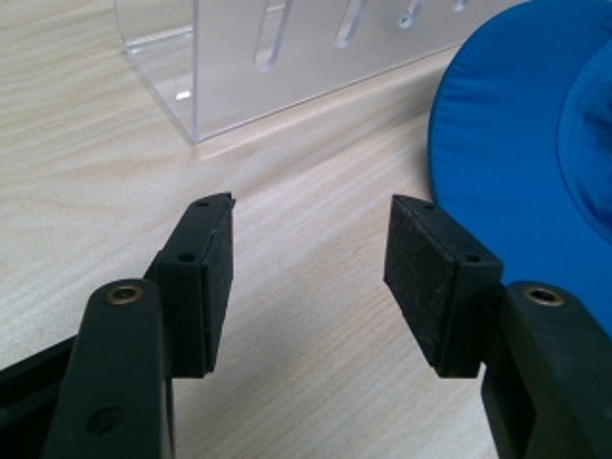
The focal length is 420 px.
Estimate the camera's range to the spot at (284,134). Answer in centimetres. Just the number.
17.8
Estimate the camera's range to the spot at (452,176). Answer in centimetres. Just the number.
17.6
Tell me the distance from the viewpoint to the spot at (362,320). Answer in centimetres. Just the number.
14.2
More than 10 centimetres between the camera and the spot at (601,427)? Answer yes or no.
no
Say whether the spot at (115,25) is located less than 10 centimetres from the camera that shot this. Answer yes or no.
no
